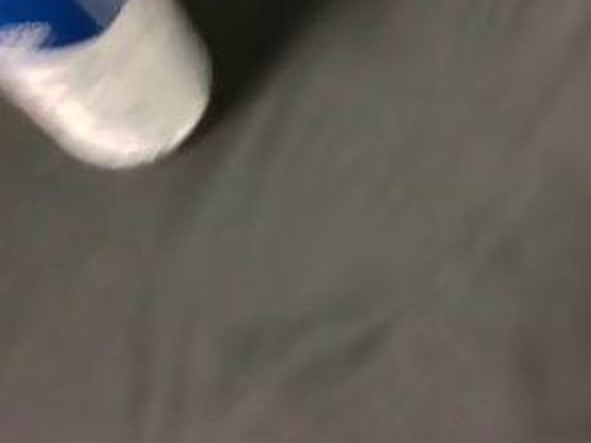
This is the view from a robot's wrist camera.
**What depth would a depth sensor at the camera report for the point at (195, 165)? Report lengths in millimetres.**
406

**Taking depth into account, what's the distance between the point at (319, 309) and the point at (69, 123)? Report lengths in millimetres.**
100

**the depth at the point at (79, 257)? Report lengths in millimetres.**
405

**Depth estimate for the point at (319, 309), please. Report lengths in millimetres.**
393

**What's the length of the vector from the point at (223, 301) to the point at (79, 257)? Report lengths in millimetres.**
50

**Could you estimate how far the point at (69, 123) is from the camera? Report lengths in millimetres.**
356

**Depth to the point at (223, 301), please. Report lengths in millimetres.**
397

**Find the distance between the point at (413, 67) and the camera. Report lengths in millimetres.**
404

